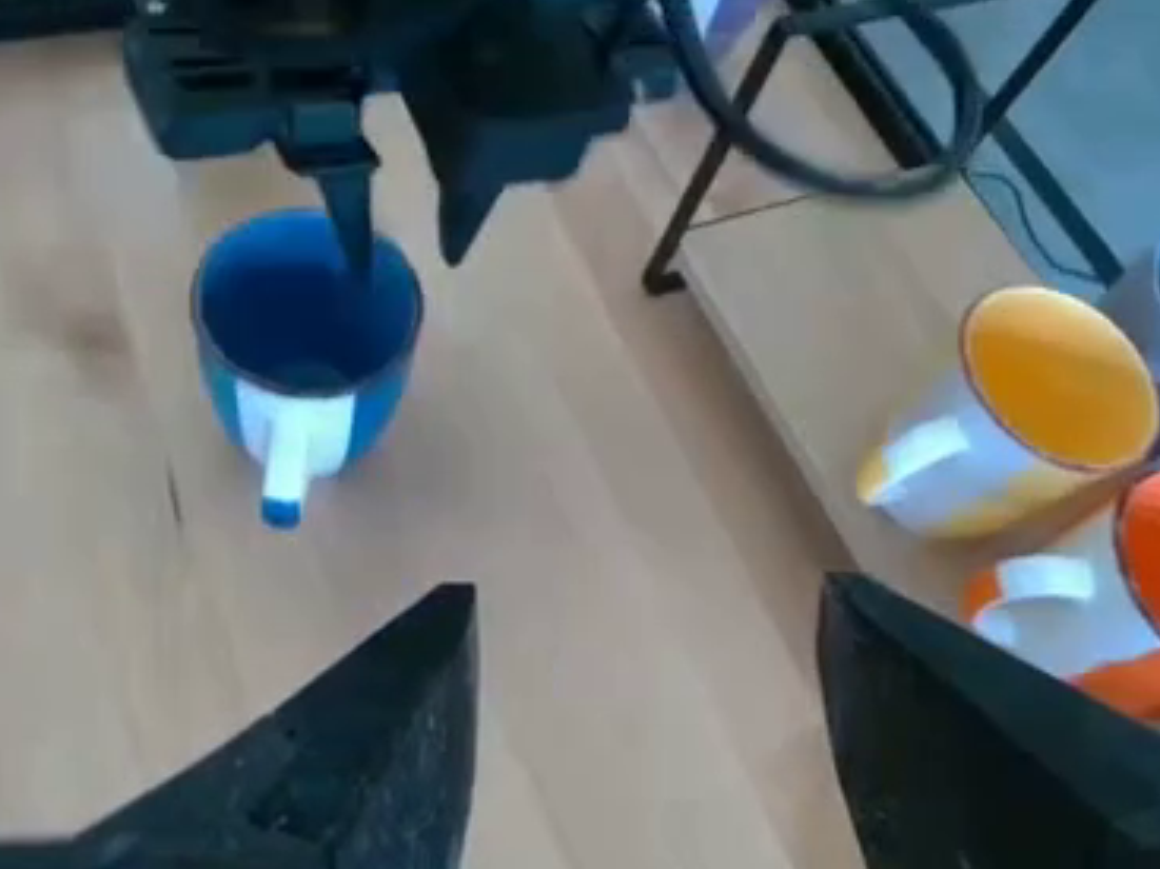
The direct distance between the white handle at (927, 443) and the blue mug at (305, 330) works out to 250 mm.
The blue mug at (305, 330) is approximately 86 mm in width.
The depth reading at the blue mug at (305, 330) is 418 mm.
